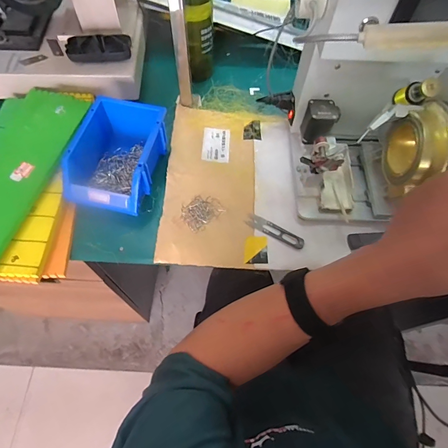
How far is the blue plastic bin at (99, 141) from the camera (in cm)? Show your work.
Opposite edges: (126, 100), (104, 209)
Physical span ≈ 18.3 cm
Span in pixels = √((126 − 104)² + (209 − 100)²) = 111 px
Focal length ≈ 320 px
Depth = focal length × physical span ÷ span in pixels = 320 × 18.3 ÷ 111 = 52.8 cm
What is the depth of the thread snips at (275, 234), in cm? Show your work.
Opposite edges: (248, 218), (303, 246)
Physical span ≈ 9.9 cm
Span in pixels = √((303 − 248)² + (246 − 218)²) = 62 px
Depth = focal length × physical span ÷ span in pixels = 320 × 9.9 ÷ 62 = 51.1 cm
